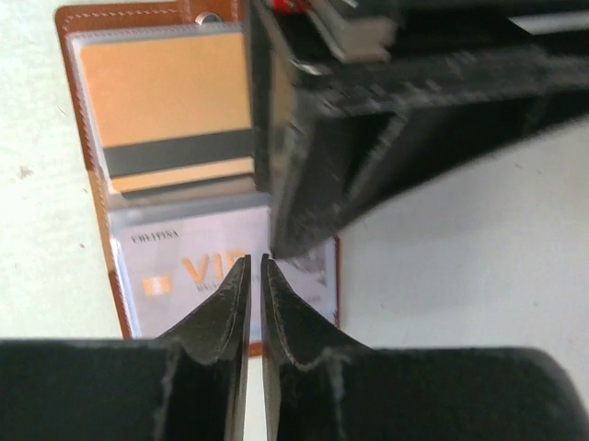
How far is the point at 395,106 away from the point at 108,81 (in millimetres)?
103

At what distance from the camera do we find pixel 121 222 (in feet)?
0.50

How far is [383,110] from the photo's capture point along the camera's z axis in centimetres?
8.4

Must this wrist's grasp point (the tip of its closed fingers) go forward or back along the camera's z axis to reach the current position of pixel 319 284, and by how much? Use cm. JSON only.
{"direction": "forward", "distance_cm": 3.7}

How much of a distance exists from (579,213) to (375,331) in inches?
5.15

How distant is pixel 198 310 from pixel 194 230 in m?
0.07

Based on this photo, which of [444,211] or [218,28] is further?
[444,211]

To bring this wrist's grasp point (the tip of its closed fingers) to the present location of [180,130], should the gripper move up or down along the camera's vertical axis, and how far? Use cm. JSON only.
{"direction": "up", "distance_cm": 5.1}

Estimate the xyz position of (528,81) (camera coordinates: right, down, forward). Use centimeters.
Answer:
(4.9, -2.9, 8.7)

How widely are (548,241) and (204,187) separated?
19.4cm

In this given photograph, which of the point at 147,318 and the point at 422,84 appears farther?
the point at 147,318

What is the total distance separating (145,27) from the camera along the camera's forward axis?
0.14 meters

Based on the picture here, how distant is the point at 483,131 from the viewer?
111 mm

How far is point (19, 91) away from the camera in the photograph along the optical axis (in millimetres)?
137

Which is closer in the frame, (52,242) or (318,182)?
(318,182)

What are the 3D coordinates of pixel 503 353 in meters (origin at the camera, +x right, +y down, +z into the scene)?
(0.018, 0.011, 0.035)

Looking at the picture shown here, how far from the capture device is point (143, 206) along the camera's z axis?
0.506ft

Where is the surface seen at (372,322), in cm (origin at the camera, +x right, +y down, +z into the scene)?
(4.1, 5.5, 21.6)

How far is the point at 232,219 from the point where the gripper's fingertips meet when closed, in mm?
26

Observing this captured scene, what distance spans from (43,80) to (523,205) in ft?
0.76

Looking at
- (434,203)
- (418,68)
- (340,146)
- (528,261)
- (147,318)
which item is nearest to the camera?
(418,68)

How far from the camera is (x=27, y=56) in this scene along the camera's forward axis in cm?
13.4

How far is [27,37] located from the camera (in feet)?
0.43

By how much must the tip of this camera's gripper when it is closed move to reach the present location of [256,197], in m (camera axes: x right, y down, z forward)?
(-0.001, -0.027, 0.018)

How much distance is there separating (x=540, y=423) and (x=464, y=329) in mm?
225

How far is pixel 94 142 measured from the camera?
0.14m

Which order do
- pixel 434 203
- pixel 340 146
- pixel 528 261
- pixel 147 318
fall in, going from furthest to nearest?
pixel 528 261, pixel 434 203, pixel 147 318, pixel 340 146
